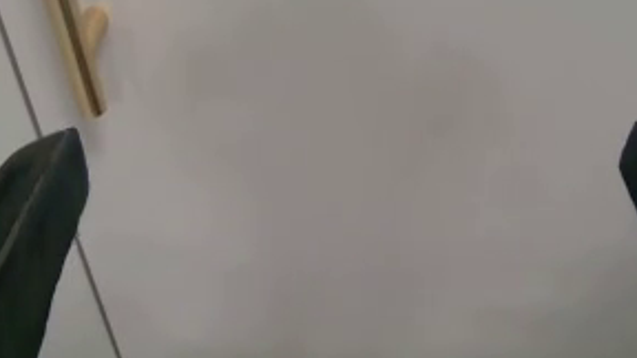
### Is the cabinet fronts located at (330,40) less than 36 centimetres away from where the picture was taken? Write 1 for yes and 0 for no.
1

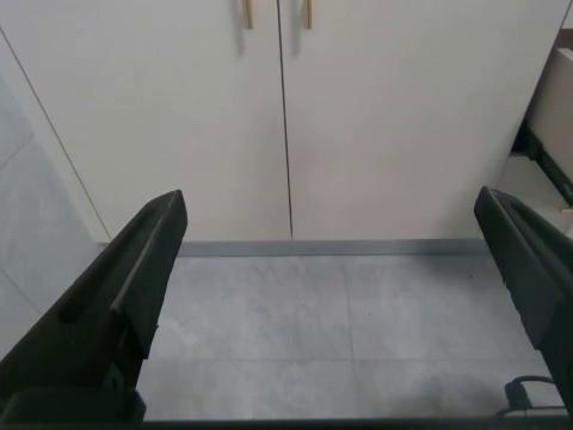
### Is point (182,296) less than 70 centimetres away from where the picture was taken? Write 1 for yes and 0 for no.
0

